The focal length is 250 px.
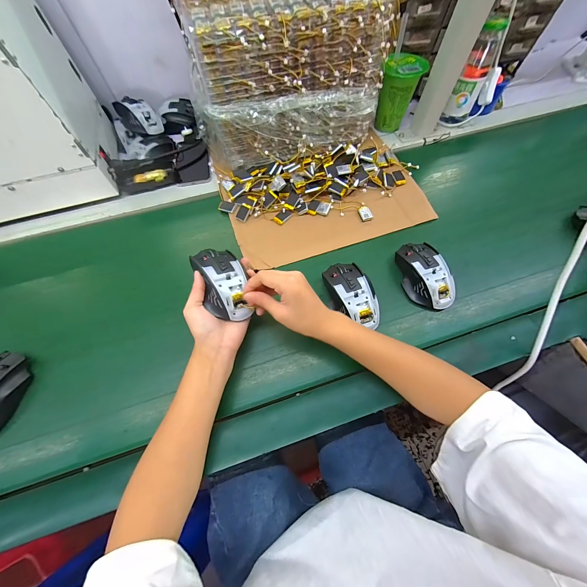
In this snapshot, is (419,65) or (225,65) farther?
(419,65)

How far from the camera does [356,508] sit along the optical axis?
1.083 feet

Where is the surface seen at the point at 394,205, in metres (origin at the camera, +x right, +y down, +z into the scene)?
(0.196, -0.170, 0.494)

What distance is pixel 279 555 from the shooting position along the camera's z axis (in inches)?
13.21

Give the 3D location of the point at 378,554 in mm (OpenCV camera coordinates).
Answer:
(93, 285, 278)

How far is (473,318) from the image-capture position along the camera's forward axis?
0.397 m

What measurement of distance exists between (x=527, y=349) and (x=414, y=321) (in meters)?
0.150

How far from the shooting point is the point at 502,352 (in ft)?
1.178

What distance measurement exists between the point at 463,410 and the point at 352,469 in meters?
0.205

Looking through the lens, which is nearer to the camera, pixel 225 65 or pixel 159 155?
pixel 225 65

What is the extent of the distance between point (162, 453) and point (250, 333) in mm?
192

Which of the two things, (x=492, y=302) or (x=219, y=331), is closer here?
(x=219, y=331)

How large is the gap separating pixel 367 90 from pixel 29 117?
0.537 metres

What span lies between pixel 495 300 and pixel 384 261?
19.0 cm

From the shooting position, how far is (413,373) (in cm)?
29.6

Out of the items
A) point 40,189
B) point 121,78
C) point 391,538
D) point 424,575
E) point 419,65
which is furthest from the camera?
point 121,78

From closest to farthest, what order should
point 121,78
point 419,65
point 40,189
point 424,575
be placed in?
point 424,575 < point 40,189 < point 419,65 < point 121,78

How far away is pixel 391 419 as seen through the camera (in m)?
0.541

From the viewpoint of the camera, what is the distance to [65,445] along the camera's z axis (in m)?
0.332

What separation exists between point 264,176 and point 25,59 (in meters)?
0.344

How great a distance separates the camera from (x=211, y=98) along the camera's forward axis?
0.408m

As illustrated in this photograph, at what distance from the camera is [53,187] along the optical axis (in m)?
0.455

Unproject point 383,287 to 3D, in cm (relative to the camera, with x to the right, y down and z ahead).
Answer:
(18.3, -1.3, 51.8)
